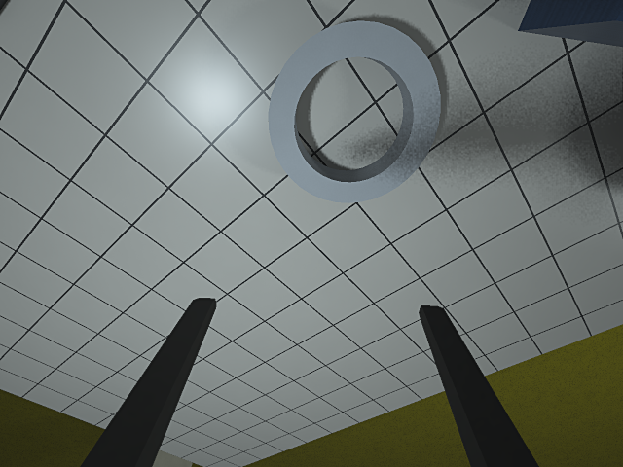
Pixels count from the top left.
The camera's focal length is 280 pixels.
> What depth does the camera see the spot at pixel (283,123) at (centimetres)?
It's roughly 18.0 cm from the lens.
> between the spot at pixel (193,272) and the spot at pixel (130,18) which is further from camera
My answer is the spot at pixel (193,272).
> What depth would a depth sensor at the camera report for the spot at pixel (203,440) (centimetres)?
About 47.8 cm from the camera.
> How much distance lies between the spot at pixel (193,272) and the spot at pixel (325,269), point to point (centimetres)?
About 13.1 cm.
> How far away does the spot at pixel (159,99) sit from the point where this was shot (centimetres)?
It's roughly 19.5 cm from the lens.
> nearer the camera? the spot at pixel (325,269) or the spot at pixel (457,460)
The spot at pixel (325,269), I think.
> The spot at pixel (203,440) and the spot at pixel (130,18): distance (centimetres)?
Estimated: 57.4 cm.
